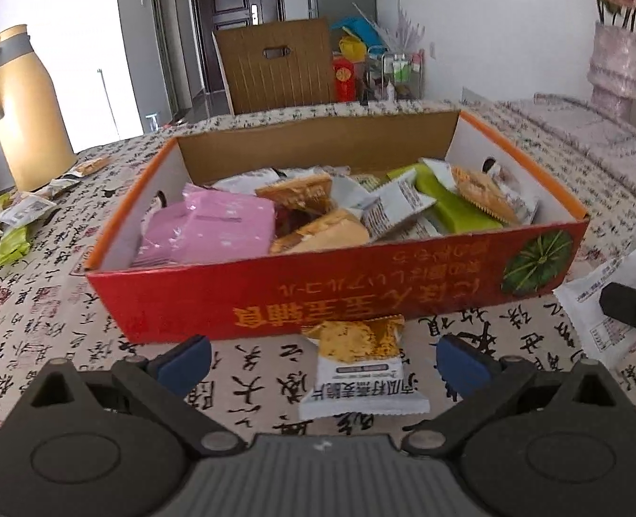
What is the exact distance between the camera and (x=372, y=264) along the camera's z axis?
185 millimetres

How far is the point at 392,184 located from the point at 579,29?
927mm

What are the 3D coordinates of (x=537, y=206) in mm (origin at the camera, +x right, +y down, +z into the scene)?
(172, -40, 238)

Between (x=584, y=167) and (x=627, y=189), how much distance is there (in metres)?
0.075

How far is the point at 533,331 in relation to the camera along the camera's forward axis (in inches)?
8.06

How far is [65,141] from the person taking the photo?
1.663ft

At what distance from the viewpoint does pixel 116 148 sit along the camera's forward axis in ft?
1.904

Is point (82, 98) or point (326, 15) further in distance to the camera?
point (326, 15)

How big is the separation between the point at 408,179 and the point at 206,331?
0.187m

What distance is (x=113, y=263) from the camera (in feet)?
0.678

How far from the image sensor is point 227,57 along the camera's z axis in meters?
0.966

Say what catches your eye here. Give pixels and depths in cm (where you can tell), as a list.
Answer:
- counter [38,313]: 24.8 cm
- thermos [24,110]
- cracker packet [362,367]: 16.4 cm
- red box [331,298]: 20.1 cm

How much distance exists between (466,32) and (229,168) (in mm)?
1443

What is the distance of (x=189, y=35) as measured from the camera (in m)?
3.475

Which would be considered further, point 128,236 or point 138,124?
point 138,124

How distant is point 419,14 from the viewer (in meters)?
1.652

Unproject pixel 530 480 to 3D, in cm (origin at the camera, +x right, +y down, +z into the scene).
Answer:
(3.5, 3.7, 4.2)

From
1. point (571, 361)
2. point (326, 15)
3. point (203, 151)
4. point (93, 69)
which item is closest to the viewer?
point (571, 361)
